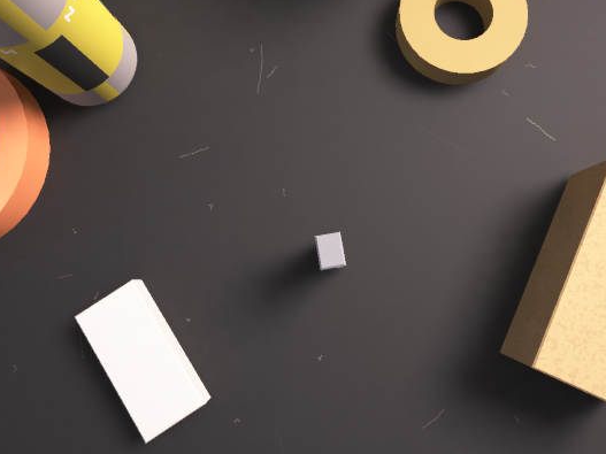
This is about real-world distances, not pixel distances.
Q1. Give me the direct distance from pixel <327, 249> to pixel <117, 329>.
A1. 121 mm

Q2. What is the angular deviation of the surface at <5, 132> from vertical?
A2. 90°

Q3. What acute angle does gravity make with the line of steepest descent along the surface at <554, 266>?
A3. 0°

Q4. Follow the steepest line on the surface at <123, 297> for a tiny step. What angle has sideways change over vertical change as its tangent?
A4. 90°

